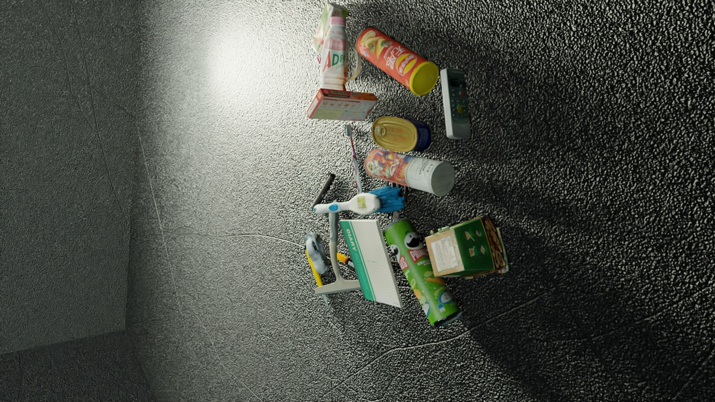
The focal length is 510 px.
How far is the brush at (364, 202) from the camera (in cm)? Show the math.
Edge pixels: (312, 209), (404, 198)
Physical size across the view ≈ 22.2 cm
Size in pixels = sqrt((404 - 312)^2 + (209 - 198)^2) = 93 px
Depth = focal length * physical size / size in pixels = 510 * 22.2 / 93 = 121.7 cm
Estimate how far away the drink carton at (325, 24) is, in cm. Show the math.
Edge pixels: (344, 7), (313, 49)
Physical size across the view ≈ 13.4 cm
Size in pixels = sqrt((344 - 313)^2 + (49 - 7)^2) = 52 px
Depth = focal length * physical size / size in pixels = 510 * 13.4 / 52 = 131.4 cm
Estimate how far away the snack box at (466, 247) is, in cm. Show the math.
Edge pixels: (431, 263), (503, 243)
Physical size across the view ≈ 14.2 cm
Size in pixels = sqrt((503 - 431)^2 + (263 - 243)^2) = 75 px
Depth = focal length * physical size / size in pixels = 510 * 14.2 / 75 = 96.6 cm
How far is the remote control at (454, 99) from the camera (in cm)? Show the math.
Edge pixels: (452, 68), (459, 139)
Physical size across the view ≈ 13.7 cm
Size in pixels = sqrt((459 - 452)^2 + (139 - 68)^2) = 71 px
Depth = focal length * physical size / size in pixels = 510 * 13.7 / 71 = 98.4 cm
